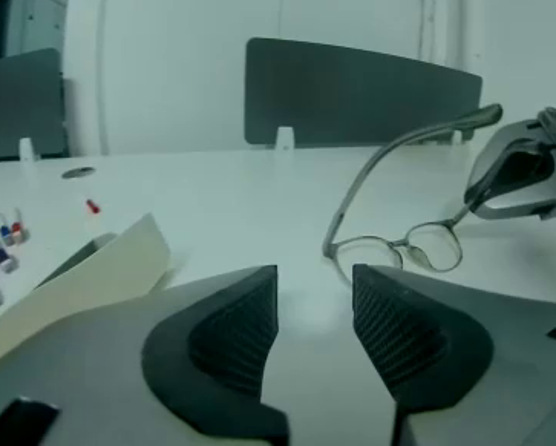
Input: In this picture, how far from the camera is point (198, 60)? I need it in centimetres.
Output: 48.5 cm
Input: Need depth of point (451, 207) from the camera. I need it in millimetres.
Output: 273 mm
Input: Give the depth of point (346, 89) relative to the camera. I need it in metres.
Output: 0.473 m
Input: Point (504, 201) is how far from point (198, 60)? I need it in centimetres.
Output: 65.8 cm
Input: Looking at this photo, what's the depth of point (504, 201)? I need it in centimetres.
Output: 14.1 cm
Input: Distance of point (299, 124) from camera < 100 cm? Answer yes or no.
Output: yes
